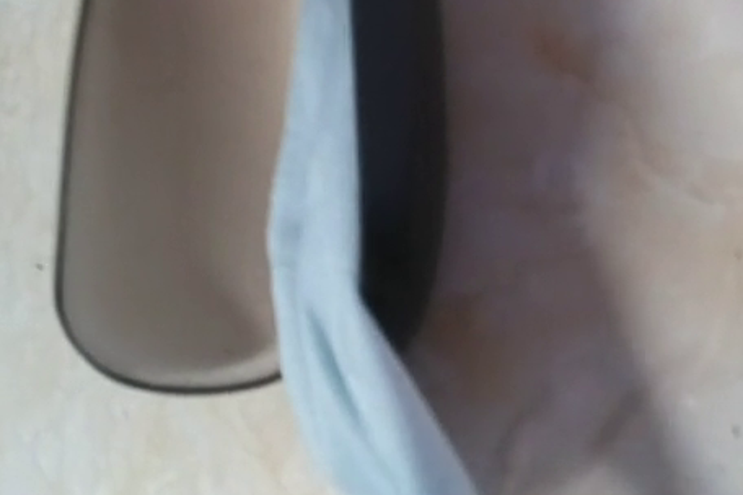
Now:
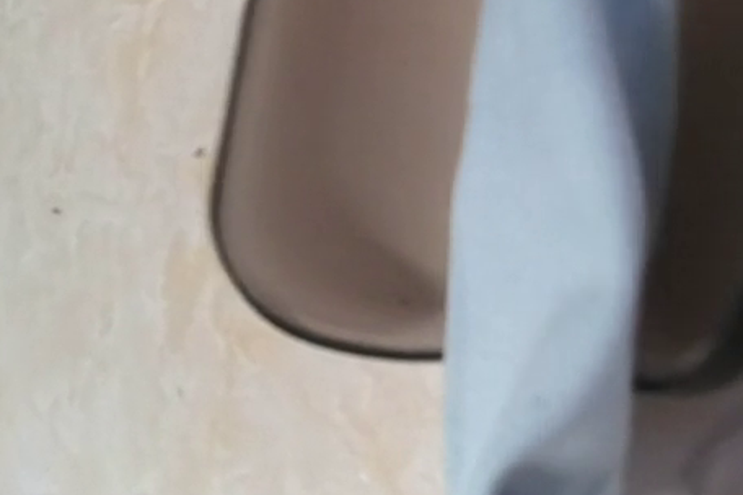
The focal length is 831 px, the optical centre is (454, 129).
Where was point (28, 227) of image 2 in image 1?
[18, 282]
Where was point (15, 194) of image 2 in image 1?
[9, 255]
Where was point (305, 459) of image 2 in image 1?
[214, 462]
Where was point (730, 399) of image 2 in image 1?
[531, 384]
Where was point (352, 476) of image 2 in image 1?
[248, 473]
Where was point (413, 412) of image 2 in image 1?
[291, 413]
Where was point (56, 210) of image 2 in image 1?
[38, 266]
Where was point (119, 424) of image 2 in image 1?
[82, 445]
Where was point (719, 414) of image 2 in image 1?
[521, 397]
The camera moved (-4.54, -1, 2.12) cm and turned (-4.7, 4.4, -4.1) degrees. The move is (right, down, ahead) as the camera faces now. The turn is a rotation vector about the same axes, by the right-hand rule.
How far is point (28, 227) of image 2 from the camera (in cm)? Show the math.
Match in image 1: (18, 282)
Lens distortion: too large to triangulate
Estimated depth ≈ 24.0 cm
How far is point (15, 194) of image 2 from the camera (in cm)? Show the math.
Match in image 1: (9, 255)
Lens distortion: too large to triangulate
Estimated depth ≈ 24.9 cm
